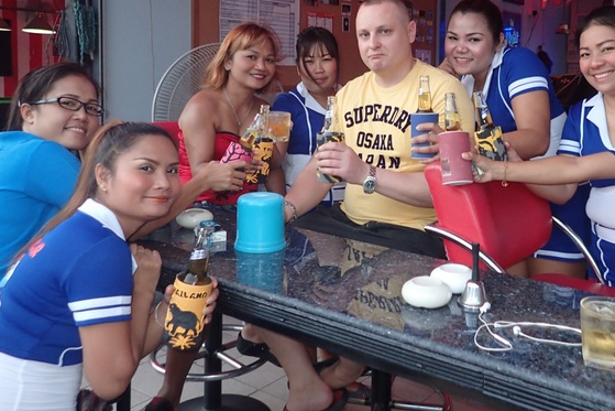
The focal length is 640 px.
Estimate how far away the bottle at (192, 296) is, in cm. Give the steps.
Edges: (204, 226), (179, 351)
True span ≈ 24.3 cm
Span in the image = √((204 - 179)² + (351 - 226)²) = 127 px
Depth = focal length · true span / span in the image = 640 · 24.3 / 127 = 122.5 cm
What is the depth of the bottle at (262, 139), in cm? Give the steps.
Edges: (265, 104), (257, 183)
True span ≈ 23.1 cm
Span in the image = √((265 - 257)² + (183 - 104)²) = 79 px
Depth = focal length · true span / span in the image = 640 · 23.1 / 79 = 187.1 cm
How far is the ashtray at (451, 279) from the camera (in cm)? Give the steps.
Edges: (435, 267), (464, 290)
True span ≈ 6.9 cm
Span in the image = √((464 - 435)² + (290 - 267)²) = 37 px
Depth = focal length · true span / span in the image = 640 · 6.9 / 37 = 119.4 cm
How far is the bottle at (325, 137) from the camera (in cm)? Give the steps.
Edges: (334, 96), (326, 182)
True span ≈ 22.9 cm
Span in the image = √((334 - 326)² + (182 - 96)²) = 86 px
Depth = focal length · true span / span in the image = 640 · 22.9 / 86 = 170.4 cm
